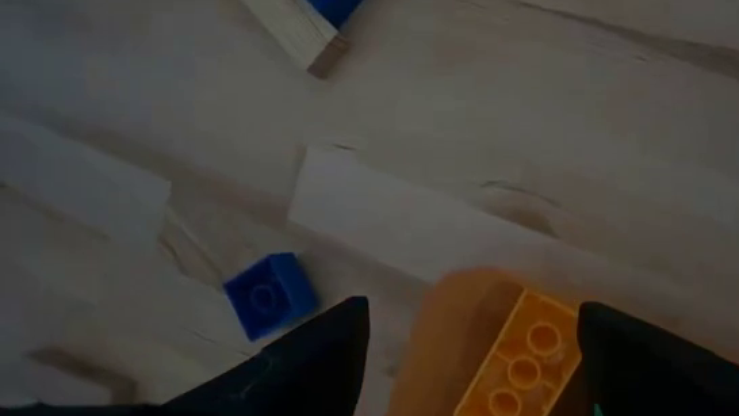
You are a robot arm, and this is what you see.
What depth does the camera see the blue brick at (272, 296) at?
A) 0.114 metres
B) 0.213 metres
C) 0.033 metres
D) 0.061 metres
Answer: B
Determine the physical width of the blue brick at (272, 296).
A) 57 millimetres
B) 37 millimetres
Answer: B
